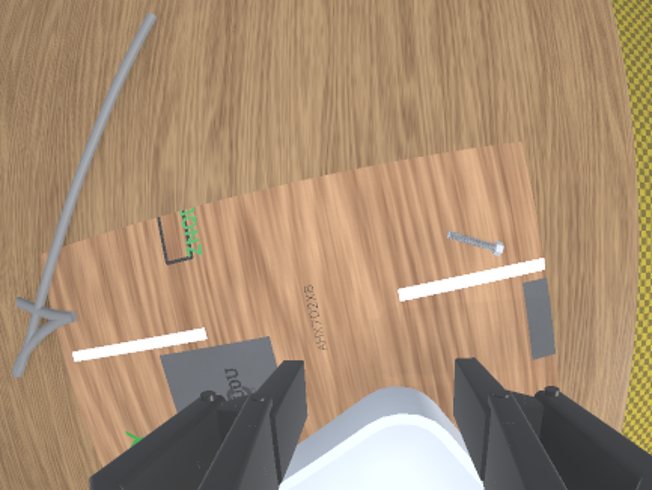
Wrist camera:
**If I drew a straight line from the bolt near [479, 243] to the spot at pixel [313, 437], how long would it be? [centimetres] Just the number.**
13.3

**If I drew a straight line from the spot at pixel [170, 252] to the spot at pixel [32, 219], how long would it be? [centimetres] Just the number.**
11.1

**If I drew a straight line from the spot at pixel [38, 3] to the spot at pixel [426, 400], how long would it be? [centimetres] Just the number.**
37.5

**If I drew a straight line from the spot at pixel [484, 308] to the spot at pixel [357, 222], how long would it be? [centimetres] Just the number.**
7.9

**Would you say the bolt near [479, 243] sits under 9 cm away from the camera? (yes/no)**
No.

